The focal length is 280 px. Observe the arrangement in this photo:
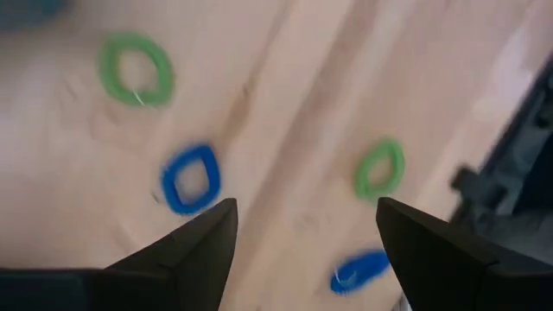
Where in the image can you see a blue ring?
(191,180)

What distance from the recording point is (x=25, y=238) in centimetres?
22.5

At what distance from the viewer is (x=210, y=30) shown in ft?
0.690

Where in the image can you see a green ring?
(135, 70)

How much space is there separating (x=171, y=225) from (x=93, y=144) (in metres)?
0.089

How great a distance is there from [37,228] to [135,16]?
0.610ft

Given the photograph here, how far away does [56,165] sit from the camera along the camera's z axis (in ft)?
0.711

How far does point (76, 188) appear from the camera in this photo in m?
0.223

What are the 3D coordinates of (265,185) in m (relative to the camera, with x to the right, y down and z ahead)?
(-0.011, 0.024, 0.243)

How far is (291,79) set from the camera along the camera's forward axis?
0.741 feet

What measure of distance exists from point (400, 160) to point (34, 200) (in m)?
0.309

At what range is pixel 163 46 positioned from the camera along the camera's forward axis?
0.683ft

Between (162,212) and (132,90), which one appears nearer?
(132,90)

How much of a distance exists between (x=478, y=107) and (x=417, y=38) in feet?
0.290

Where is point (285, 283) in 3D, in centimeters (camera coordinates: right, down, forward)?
(0.6, 12.1, 26.8)

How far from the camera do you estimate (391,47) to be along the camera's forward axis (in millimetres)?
231

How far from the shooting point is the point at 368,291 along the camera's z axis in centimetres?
28.3

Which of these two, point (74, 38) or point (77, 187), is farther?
point (77, 187)

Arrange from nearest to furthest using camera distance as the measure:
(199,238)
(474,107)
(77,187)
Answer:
(199,238) < (77,187) < (474,107)
